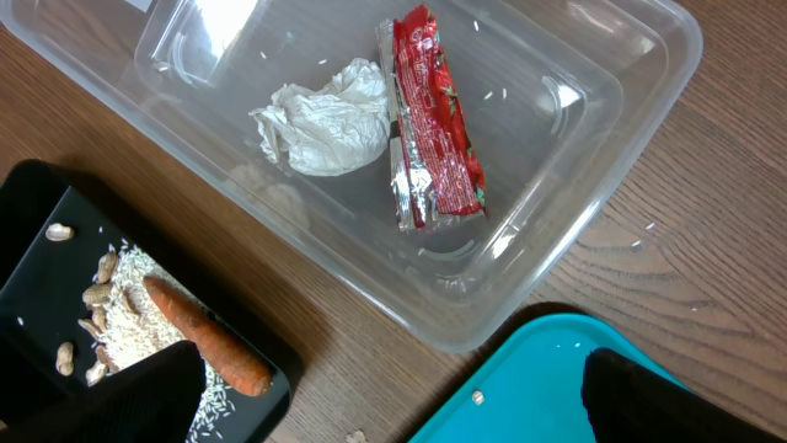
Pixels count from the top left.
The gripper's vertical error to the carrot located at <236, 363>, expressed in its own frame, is 5.8 in down.
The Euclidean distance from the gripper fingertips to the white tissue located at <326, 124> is 7.3 in.
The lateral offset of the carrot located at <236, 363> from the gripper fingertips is 4.5 in to the left.
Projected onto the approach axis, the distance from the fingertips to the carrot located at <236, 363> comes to 5.7 in.
